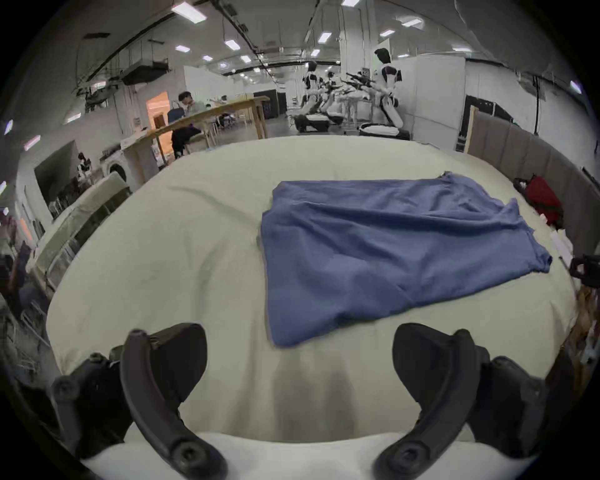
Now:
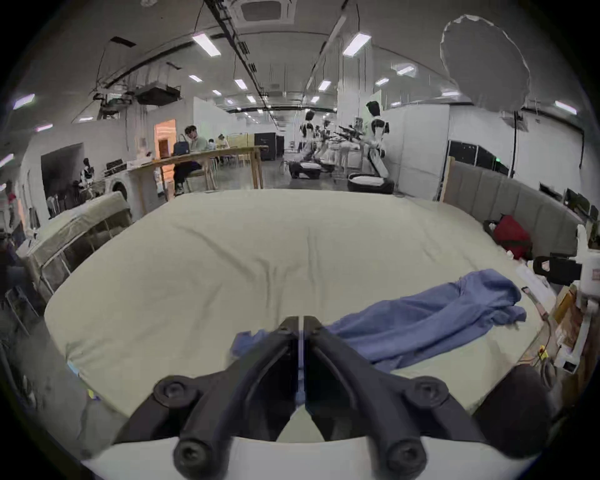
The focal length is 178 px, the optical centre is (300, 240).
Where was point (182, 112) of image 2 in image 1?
[173, 82]
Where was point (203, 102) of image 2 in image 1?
[195, 70]
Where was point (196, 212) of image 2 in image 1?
[194, 170]
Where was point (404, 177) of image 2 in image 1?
[419, 128]
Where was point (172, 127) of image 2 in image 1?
[165, 100]
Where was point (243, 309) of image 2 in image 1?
[258, 280]
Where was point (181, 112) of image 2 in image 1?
[172, 83]
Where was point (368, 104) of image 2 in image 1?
[377, 51]
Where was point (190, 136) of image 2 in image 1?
[185, 102]
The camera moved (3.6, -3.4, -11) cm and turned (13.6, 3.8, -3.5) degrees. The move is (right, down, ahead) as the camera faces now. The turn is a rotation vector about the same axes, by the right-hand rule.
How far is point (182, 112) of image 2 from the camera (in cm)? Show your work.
Match in image 1: (173, 82)
Lens distortion: too large to triangulate
Estimated depth ~ 439.5 cm
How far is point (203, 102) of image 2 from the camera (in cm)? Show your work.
Match in image 1: (195, 70)
Lens distortion: too large to triangulate
Estimated depth ~ 490.6 cm
